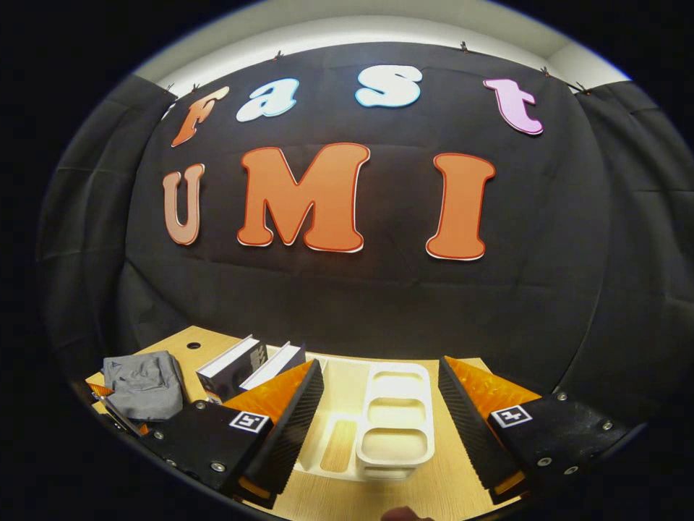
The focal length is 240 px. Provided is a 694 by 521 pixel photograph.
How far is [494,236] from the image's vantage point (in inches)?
19.86

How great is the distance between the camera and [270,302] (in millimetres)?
685

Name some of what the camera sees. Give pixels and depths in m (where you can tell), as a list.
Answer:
- bag (143, 383)
- books (249, 362): 0.315 m

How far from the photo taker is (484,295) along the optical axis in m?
0.549

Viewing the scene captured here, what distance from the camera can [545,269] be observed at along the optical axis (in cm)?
49.2

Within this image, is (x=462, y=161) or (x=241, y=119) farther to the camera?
(x=241, y=119)

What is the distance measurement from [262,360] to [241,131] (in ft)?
2.317

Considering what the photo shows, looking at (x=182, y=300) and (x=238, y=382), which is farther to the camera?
(x=182, y=300)

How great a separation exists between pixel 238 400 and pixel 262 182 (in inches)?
23.85

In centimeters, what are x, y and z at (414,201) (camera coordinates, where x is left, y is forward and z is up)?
(-15.7, 51.8, 16.0)

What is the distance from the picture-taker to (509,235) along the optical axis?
49.6cm

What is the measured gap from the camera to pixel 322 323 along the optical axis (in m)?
0.668

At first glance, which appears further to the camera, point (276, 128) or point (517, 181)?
point (276, 128)

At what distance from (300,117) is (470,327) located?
842mm

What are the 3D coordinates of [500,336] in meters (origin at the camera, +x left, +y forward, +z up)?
(-0.470, 0.568, -0.267)

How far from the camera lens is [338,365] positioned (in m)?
0.389

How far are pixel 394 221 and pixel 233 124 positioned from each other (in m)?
0.639

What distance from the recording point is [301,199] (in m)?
0.563
